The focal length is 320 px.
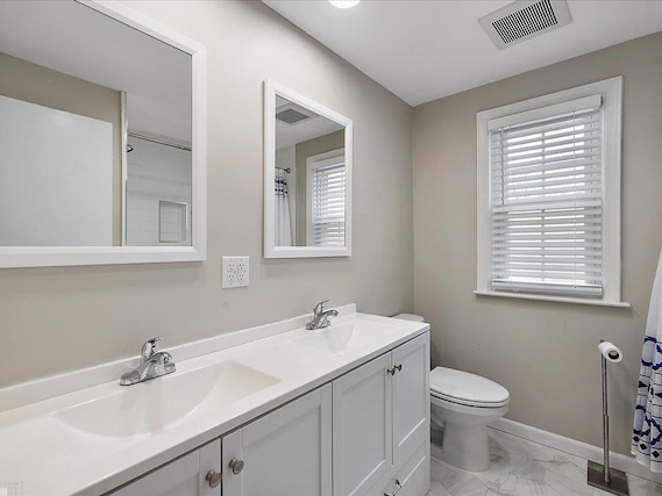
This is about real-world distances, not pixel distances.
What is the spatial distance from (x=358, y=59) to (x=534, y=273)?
180 cm

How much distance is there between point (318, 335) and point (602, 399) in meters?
1.76

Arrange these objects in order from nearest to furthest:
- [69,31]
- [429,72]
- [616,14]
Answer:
[69,31], [616,14], [429,72]

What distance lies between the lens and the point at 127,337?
1.10 m

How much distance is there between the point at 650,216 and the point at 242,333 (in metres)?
2.26

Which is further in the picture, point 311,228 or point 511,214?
point 511,214

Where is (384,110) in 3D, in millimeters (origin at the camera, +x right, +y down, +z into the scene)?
(396, -1006, 2323)

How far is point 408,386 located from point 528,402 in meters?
1.16

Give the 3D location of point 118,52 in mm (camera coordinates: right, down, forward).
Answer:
(-717, -660, 1103)

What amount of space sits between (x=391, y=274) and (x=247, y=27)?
5.71ft

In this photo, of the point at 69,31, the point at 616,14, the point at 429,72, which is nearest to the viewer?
the point at 69,31

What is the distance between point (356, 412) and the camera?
3.99 ft

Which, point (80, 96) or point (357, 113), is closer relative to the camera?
point (80, 96)

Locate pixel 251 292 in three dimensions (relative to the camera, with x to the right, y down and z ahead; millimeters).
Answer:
(-357, 202, 1462)

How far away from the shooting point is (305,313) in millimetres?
1712

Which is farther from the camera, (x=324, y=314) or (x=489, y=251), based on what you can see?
(x=489, y=251)

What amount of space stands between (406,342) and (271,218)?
88cm

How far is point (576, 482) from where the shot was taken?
171 centimetres

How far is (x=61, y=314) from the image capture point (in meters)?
0.97

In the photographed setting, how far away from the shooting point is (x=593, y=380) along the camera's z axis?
187 centimetres

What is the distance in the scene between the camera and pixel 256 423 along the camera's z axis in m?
0.86

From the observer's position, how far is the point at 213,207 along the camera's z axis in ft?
4.36

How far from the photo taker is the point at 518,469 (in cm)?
182
